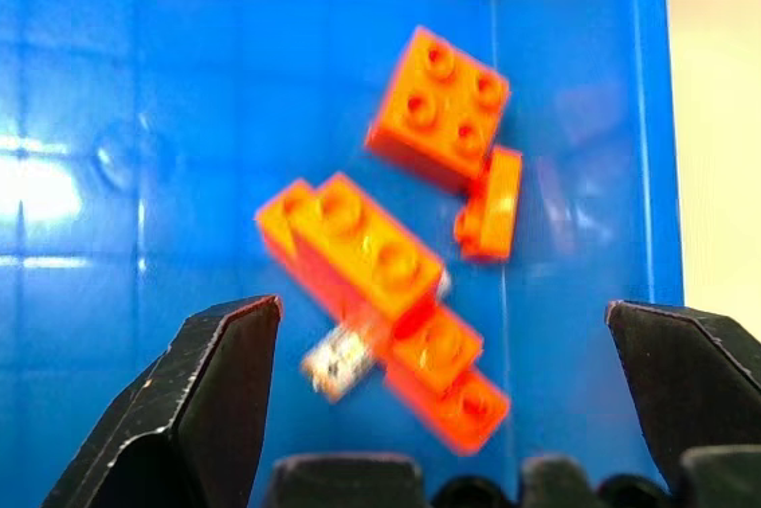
Measured across, the orange brick near x=436, y=121 comes to thirty-two millimetres.
In camera coordinates, the orange brick near x=436, y=121 has a depth of one hundred forty-three millimetres.
